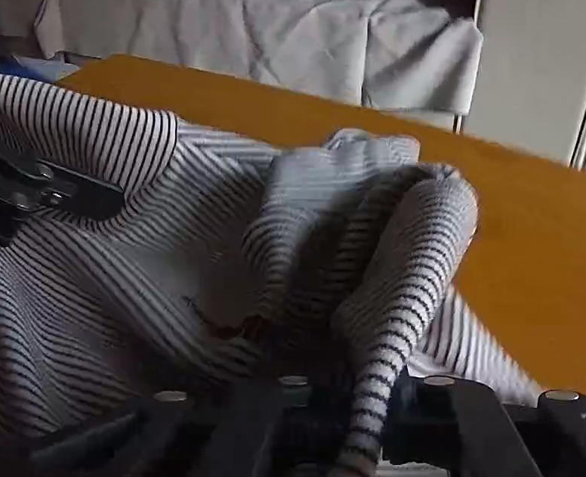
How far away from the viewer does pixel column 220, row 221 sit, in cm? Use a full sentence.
Pixel column 220, row 221 has a depth from the camera of 19.9 cm.
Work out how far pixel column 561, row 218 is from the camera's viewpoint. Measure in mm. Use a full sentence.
Seen from the camera, pixel column 561, row 218 lies at a depth of 306 mm.
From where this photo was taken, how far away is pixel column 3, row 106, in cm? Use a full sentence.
The estimated depth of pixel column 3, row 106 from the camera is 21.1 cm.
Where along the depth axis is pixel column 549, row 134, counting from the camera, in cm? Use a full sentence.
The z-distance from the camera to pixel column 549, row 134 is 92.0 cm.
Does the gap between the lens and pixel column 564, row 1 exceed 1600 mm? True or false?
false
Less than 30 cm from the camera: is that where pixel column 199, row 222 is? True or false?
true
